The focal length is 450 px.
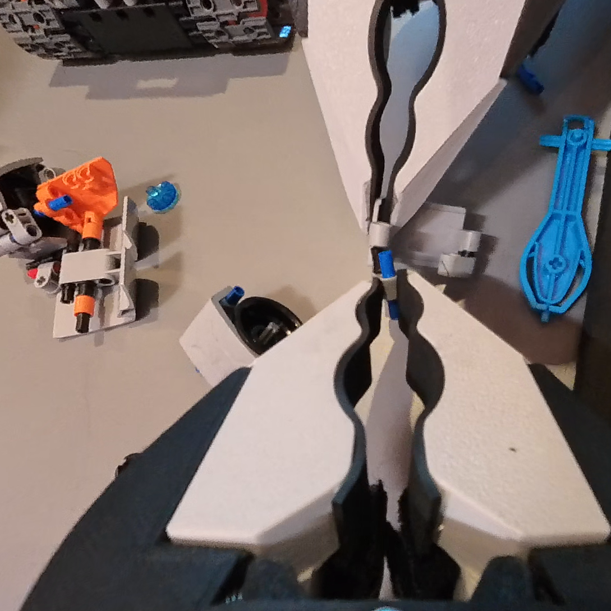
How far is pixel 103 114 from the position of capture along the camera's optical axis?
29.2cm

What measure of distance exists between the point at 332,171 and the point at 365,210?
7.1cm

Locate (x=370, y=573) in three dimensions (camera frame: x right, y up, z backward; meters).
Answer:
(0.023, -0.092, -0.149)

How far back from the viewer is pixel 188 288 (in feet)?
0.74

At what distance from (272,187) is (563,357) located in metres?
0.15

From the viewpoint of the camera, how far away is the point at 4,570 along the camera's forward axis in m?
0.20

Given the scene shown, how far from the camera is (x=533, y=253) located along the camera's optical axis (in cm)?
16.4

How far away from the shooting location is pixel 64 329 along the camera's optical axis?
23.5 centimetres

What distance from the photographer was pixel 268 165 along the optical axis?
0.24 m

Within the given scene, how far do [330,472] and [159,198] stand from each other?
0.669 feet

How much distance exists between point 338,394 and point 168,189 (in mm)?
189

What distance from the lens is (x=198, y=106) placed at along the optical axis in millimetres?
269

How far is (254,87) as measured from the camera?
10.26 inches

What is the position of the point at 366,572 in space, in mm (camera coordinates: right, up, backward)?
(22, -92, -149)

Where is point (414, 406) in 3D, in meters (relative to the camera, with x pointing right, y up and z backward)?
(0.043, -0.039, -0.166)

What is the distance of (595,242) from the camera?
0.515ft
